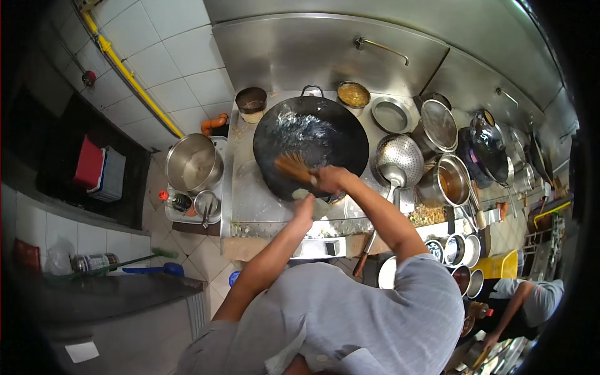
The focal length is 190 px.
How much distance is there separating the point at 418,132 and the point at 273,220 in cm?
79.9

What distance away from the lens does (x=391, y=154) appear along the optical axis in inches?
31.89

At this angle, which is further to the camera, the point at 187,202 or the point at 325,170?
the point at 187,202

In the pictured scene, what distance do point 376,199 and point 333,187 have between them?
127mm

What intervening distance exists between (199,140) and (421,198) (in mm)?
1110

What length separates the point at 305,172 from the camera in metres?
0.655

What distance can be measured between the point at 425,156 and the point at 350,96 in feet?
1.576

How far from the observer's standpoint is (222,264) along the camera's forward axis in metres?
1.364

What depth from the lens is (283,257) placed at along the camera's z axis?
0.455 meters

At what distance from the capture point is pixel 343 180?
484mm

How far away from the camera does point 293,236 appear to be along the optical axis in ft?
1.567

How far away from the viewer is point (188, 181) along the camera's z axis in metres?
0.903

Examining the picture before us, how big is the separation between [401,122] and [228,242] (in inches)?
42.33

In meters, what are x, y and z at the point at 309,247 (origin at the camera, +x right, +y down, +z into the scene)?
(0.071, 0.273, 0.724)

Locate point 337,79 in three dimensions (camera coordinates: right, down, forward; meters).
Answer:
(0.278, -0.603, 1.034)

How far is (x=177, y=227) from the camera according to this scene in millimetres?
860

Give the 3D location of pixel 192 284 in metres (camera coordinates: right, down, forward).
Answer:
(-0.812, 0.869, 1.233)

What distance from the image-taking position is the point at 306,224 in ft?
1.695

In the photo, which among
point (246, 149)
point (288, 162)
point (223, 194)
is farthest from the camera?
point (246, 149)

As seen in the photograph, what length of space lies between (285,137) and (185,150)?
1.611 ft

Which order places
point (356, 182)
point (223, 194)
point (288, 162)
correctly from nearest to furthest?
point (356, 182) → point (288, 162) → point (223, 194)

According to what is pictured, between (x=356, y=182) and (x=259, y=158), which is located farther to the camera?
(x=259, y=158)
